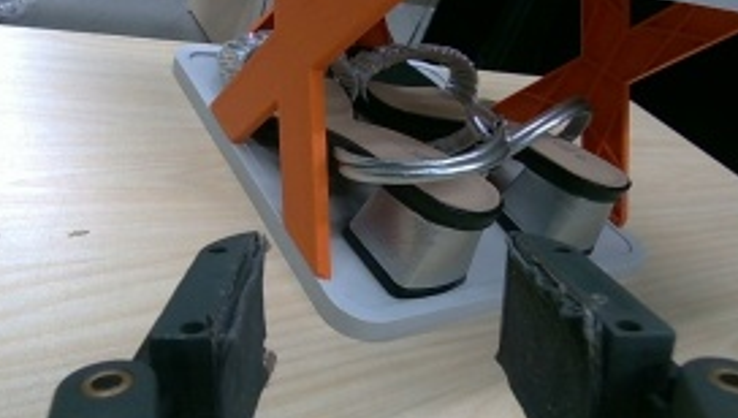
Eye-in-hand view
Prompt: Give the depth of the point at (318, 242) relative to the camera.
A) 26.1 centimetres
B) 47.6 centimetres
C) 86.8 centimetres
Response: A

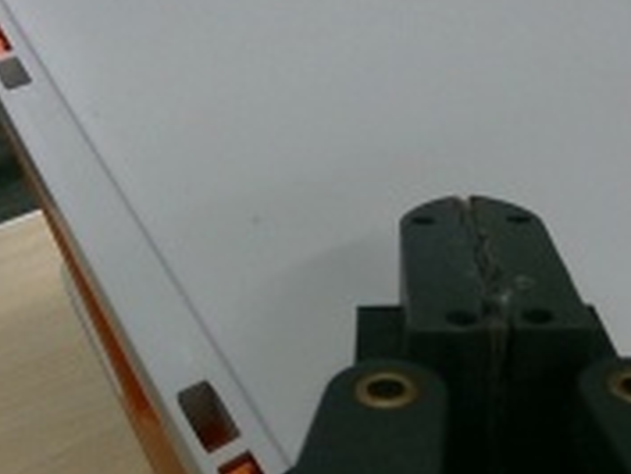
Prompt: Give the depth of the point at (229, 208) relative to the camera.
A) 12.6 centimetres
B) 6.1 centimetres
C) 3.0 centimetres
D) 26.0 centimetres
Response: A

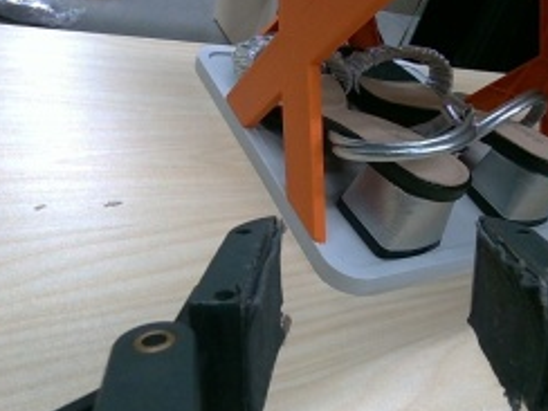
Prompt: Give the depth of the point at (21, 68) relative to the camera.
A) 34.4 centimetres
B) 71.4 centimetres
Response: A

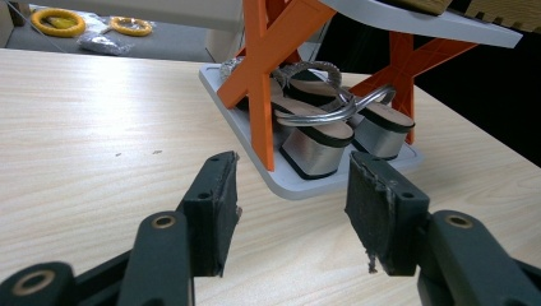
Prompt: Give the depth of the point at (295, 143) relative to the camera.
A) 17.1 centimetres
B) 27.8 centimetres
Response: B

